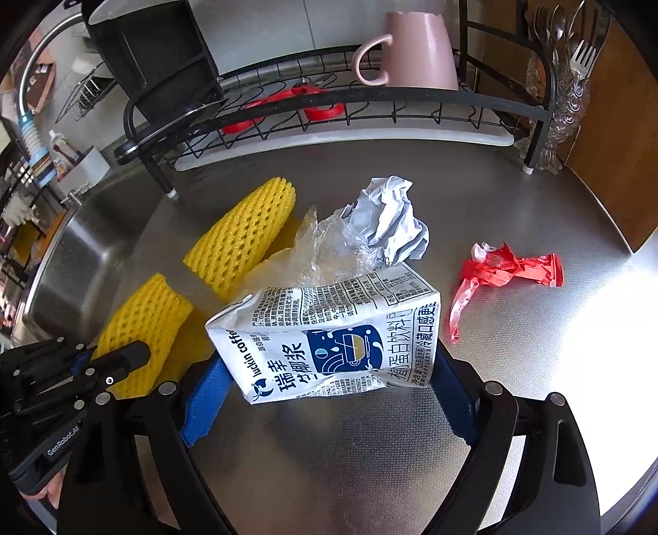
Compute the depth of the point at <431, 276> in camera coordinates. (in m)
~0.151 m
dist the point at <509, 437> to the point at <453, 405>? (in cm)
~2.9 cm
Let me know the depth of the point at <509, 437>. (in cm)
~4.4 cm
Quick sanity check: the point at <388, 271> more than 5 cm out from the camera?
yes
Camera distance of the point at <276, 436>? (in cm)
~11.6 cm
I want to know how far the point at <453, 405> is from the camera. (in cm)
~7.3 cm
